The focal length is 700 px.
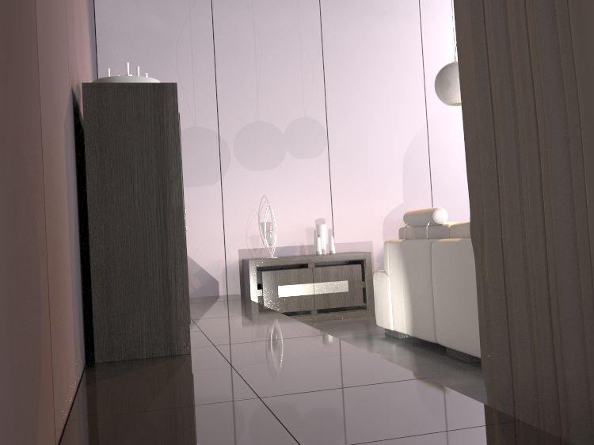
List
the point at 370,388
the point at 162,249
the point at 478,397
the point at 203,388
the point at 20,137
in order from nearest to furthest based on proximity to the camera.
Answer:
the point at 20,137
the point at 370,388
the point at 203,388
the point at 162,249
the point at 478,397

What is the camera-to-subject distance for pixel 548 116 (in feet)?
5.34

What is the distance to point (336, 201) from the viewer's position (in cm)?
644

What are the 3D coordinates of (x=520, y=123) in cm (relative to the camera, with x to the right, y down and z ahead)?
(57, -25, 177)

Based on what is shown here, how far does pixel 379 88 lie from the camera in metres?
6.57

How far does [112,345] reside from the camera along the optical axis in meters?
2.71

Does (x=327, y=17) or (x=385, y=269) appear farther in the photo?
(x=327, y=17)

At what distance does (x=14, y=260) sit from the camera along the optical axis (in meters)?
1.14

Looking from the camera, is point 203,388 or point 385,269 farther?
point 385,269

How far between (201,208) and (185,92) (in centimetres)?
103

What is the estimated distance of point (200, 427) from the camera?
168 cm

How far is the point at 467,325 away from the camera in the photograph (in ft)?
11.9

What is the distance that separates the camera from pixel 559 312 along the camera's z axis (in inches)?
64.1

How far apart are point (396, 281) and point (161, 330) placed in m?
2.16

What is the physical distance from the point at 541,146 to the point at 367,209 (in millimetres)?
4837

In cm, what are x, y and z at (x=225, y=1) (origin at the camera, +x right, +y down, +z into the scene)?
(-64, -198, 625)

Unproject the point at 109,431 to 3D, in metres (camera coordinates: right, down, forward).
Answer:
(-0.45, 0.50, 1.69)

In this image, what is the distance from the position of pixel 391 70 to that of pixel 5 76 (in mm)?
5768

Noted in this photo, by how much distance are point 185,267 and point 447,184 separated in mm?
4387

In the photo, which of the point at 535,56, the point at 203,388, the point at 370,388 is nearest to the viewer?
the point at 535,56

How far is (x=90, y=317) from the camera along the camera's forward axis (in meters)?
3.23

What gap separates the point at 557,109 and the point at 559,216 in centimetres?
25

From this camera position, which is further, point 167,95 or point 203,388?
point 167,95
